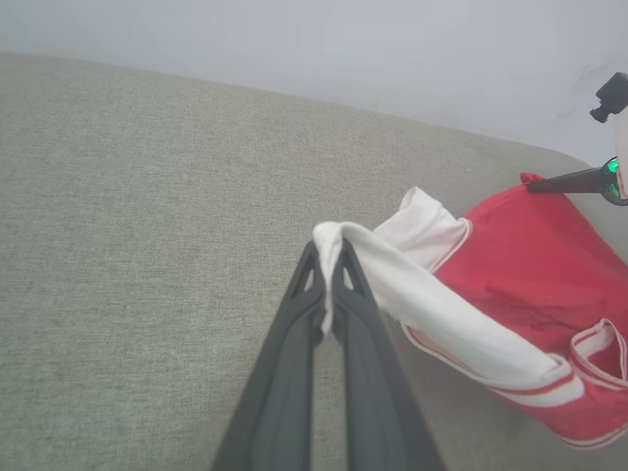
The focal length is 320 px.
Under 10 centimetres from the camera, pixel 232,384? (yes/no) No.
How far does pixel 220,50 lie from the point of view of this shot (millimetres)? It's about 522 millimetres away.
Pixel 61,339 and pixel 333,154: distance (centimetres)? Around 27.2 centimetres, point to point.
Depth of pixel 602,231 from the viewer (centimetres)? The depth is 39.3 centimetres.
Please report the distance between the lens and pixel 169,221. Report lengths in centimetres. I'd say 24.3 centimetres.
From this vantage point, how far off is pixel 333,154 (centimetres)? Maybe 34.7 centimetres.
